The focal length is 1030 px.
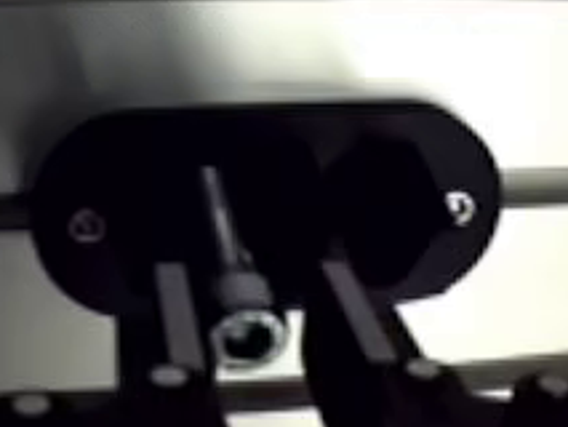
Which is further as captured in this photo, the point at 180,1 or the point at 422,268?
the point at 422,268

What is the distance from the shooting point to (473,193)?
22.9 cm

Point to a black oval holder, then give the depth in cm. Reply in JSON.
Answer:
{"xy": [108, 206], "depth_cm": 21.1}

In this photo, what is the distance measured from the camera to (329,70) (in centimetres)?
22.0

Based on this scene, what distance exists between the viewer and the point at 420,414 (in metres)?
0.13

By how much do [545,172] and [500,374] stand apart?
54mm

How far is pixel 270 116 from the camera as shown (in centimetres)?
21.7

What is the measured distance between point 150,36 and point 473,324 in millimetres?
107

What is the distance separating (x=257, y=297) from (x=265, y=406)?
0.248ft

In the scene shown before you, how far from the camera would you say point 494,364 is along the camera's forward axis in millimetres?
261

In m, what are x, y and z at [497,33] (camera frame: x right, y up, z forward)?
(0.049, 0.040, 0.225)

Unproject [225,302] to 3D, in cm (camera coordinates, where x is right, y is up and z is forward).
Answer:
(-1.0, -1.6, 18.2)

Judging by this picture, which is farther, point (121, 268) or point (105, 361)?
point (105, 361)

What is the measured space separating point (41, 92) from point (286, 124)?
0.171ft

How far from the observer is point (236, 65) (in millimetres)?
215

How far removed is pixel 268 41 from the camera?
0.21m

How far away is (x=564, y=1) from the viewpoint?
226 millimetres
